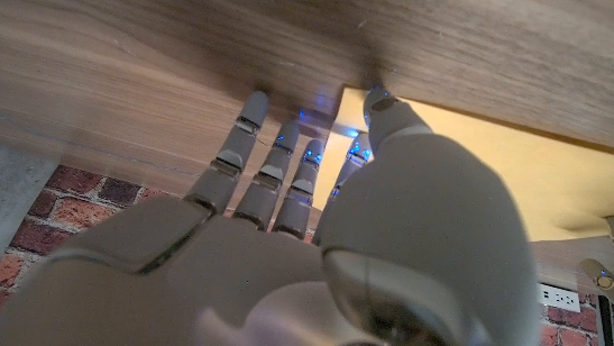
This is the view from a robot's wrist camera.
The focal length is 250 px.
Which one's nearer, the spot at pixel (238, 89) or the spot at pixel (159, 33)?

The spot at pixel (159, 33)

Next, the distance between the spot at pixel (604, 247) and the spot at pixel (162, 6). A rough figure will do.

471mm

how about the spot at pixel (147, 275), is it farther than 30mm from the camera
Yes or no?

Yes

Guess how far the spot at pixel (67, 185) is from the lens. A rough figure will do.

594mm

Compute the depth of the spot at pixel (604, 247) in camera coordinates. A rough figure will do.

288mm

